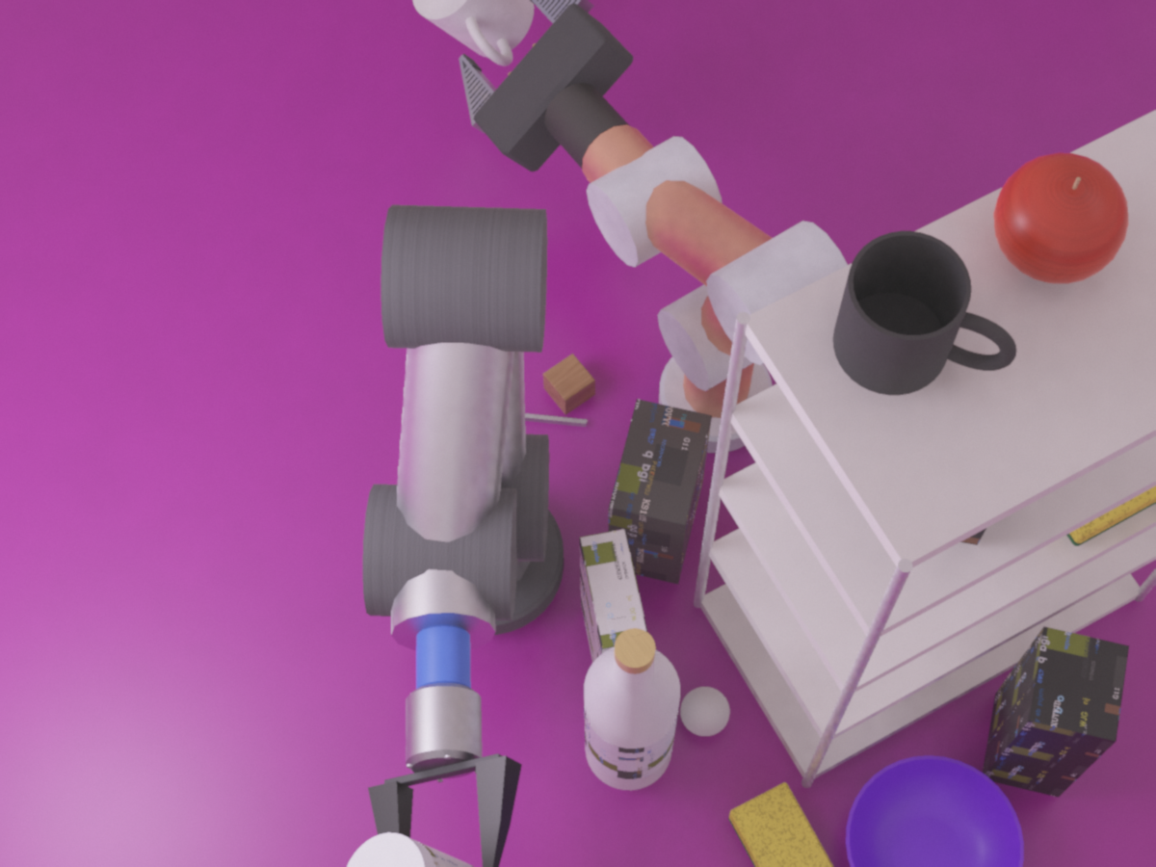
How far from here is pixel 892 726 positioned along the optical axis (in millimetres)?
1654

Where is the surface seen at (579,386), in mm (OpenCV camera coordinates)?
(1, -43, 1764)

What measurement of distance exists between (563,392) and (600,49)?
1.034 ft

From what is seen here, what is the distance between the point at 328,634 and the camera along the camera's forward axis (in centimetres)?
170.8

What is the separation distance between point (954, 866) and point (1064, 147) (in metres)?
0.733

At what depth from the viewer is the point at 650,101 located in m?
1.926

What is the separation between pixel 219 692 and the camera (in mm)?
1688

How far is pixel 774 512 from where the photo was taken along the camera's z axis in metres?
1.435

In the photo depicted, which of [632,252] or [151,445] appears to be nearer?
[632,252]

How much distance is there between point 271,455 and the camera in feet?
5.830

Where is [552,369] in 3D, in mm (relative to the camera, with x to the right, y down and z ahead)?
(-24, -60, 1771)

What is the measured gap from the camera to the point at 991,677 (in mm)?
1677

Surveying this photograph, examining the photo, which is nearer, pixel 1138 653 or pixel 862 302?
pixel 862 302

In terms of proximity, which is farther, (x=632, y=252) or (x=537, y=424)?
(x=537, y=424)

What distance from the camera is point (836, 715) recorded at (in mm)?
1425

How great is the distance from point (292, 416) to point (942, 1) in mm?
800

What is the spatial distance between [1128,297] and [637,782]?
2.136ft

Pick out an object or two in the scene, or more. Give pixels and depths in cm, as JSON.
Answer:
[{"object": "box", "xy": [1056, 712], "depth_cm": 146.9}]
